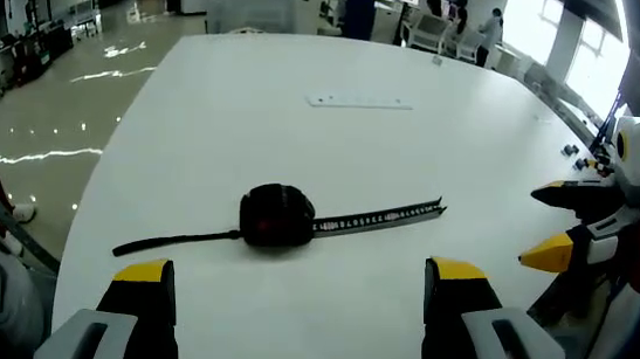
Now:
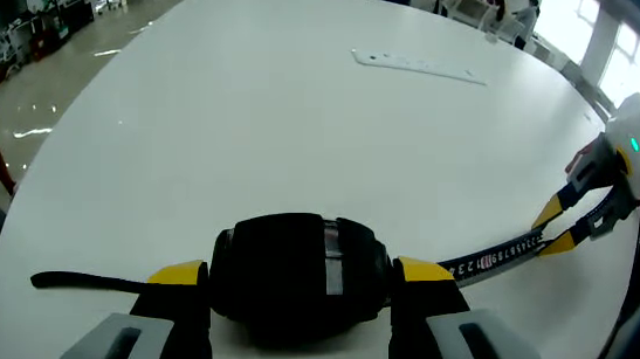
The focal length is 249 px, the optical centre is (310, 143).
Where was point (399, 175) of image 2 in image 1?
[332, 175]
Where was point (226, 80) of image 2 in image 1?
[226, 122]
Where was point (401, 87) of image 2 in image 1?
[341, 120]
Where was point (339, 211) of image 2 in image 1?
hidden
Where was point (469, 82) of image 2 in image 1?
[398, 108]
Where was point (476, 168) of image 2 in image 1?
[387, 169]
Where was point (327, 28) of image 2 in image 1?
[291, 75]
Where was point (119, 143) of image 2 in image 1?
[164, 164]
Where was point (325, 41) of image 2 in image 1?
[289, 88]
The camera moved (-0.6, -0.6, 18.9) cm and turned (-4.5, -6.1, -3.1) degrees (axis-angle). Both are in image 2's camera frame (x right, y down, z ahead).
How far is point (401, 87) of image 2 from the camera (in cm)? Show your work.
In image 1: (341, 120)
Lens distortion: too large to triangulate
Estimated depth ≈ 34.0 cm
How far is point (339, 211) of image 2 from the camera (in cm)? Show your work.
In image 1: hidden, so can't triangulate
Estimated depth ≈ 18.9 cm
